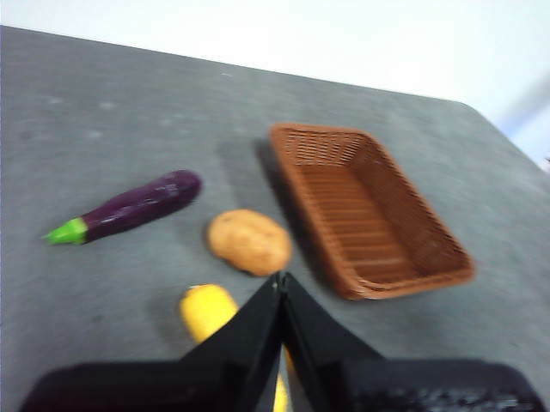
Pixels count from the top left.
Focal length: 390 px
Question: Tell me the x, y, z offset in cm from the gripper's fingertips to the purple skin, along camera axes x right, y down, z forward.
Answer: (-12.1, -4.2, 29.5)

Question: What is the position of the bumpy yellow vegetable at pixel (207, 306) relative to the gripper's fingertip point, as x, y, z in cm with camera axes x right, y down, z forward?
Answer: (-6.4, 6.0, 20.7)

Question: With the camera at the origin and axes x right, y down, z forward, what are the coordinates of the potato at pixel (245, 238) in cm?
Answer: (-3.7, 3.2, 39.8)

